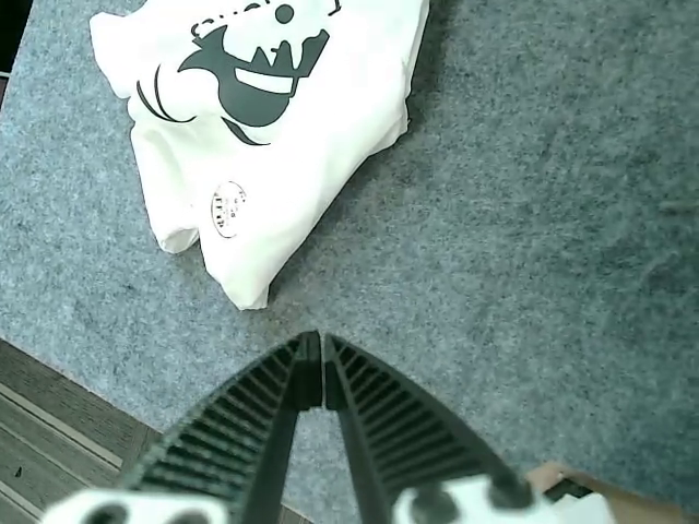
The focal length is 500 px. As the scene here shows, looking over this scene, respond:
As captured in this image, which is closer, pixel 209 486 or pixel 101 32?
pixel 209 486

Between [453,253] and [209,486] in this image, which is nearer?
[209,486]

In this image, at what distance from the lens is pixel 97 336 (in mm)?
270

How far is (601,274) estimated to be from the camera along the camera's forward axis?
20.8cm

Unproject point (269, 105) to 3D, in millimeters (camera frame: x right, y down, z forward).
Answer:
(-31, -67, 219)

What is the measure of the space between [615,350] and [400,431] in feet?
0.50

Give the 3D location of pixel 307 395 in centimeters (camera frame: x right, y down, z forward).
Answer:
(-0.8, 3.4, 12.1)

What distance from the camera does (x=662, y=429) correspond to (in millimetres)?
201

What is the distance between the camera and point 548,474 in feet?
0.69

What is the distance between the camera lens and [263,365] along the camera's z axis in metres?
0.12

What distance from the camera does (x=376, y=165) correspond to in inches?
9.16

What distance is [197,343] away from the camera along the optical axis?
0.25 meters

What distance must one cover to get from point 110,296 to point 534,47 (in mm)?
242

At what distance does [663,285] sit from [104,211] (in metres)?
0.27

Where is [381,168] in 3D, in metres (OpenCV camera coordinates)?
(0.019, -0.042, 0.232)

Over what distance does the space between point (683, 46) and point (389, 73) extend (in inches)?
4.76

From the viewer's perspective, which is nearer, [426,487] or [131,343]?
[426,487]

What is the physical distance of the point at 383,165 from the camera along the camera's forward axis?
0.761 ft

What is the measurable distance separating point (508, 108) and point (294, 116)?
0.09 meters

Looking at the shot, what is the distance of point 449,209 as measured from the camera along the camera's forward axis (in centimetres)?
22.4

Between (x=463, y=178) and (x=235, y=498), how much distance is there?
177mm
